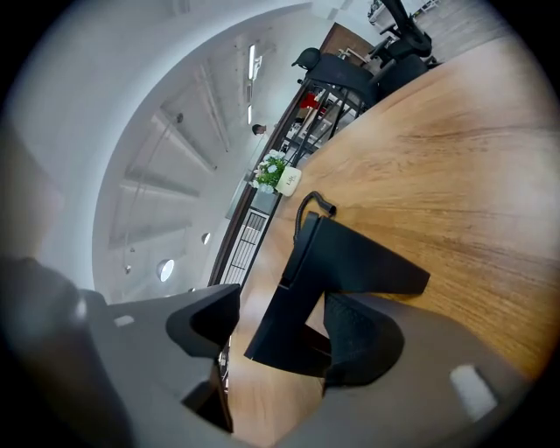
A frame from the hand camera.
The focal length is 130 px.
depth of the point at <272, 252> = 48.7 cm.
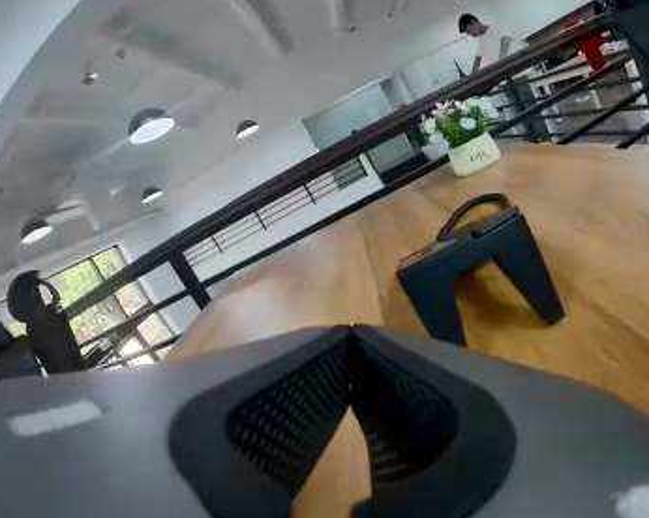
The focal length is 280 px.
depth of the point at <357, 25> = 466.8 cm.
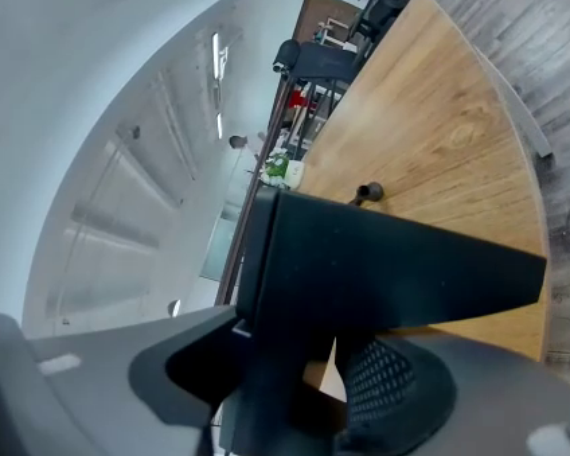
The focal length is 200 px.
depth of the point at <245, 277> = 6.8 cm.
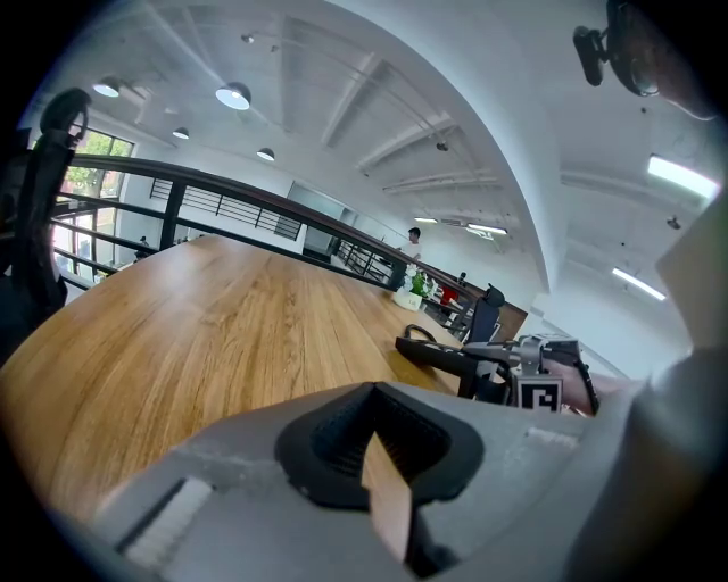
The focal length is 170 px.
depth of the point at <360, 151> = 420.9 cm.
